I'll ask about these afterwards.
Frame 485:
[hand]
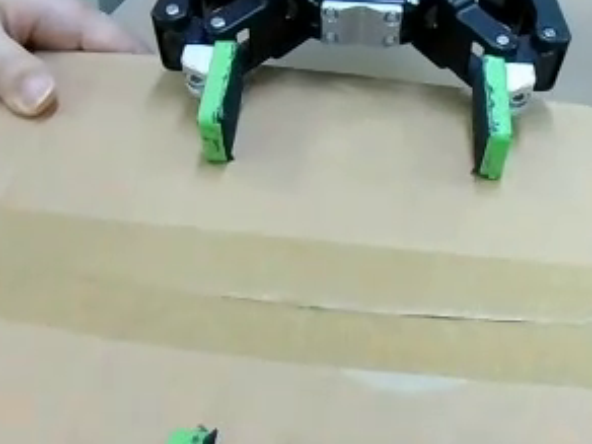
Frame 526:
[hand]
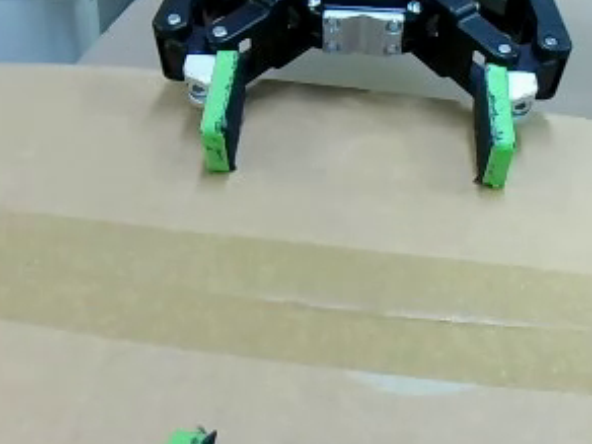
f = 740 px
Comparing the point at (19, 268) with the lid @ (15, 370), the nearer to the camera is the lid @ (15, 370).
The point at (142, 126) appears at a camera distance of 270 millimetres.
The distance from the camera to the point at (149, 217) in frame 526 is 227 millimetres.
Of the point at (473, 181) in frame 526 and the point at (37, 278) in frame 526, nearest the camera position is the point at (37, 278) in frame 526.
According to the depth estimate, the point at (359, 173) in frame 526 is 246 millimetres from the camera.
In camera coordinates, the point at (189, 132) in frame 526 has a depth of 265 millimetres.
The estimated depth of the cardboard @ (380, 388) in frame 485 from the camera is 173 millimetres.
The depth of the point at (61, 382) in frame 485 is 175 millimetres.
